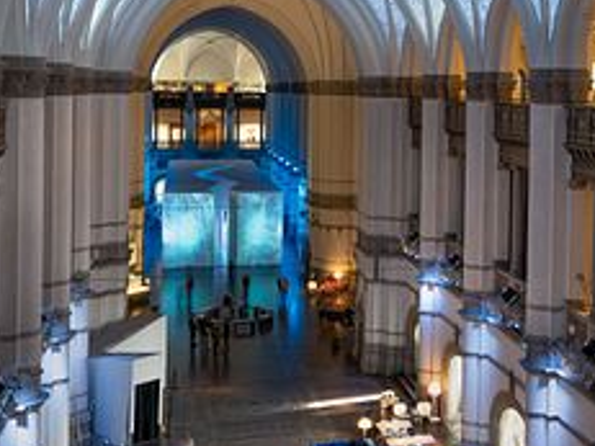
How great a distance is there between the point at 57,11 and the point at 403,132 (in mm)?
12976

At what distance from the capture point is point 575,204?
18495mm

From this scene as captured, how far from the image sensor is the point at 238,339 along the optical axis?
34373 millimetres

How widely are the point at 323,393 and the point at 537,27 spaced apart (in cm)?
1290

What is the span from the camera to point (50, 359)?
1989cm

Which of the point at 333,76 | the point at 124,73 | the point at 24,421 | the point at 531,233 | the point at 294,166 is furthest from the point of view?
the point at 294,166

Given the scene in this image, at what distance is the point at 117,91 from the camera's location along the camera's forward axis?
2949 cm

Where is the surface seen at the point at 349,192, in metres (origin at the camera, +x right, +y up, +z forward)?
(1.71, 0.99, 36.90)

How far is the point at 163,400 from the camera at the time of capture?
1067 inches

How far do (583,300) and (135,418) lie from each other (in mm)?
10516

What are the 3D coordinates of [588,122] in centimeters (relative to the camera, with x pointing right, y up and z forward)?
(441, 152, 1700)

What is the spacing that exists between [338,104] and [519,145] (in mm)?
16723

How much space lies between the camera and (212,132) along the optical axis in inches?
2219

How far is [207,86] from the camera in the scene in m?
56.2

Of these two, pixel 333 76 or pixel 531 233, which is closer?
pixel 531 233

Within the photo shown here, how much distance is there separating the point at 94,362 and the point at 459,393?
7688 mm

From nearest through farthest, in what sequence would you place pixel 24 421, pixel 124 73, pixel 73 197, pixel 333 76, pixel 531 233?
pixel 24 421 < pixel 531 233 < pixel 73 197 < pixel 124 73 < pixel 333 76

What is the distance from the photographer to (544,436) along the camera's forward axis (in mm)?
18658

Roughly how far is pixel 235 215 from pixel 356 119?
30.5 ft

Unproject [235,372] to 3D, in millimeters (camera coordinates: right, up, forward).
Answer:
(-1540, -3900, 30440)

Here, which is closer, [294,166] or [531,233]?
[531,233]

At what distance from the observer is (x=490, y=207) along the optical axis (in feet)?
74.1

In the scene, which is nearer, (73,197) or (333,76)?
(73,197)
